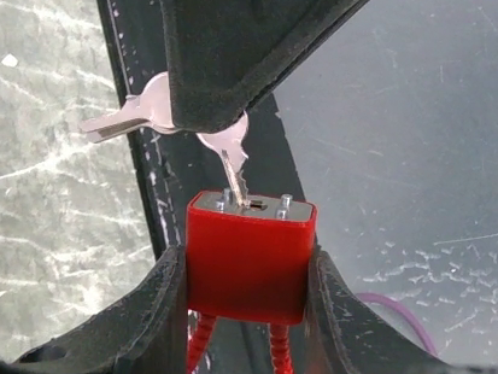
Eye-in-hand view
Q: Width across the red lock, please. Report lengths in mm. Roughly is fine. Just the number.
A: 32
Q: Estimate the distance that separates the silver key seen at x=146, y=111 and the red lock seen at x=249, y=241. Report lengths in mm. Roughly is fine. Just the number.
A: 47
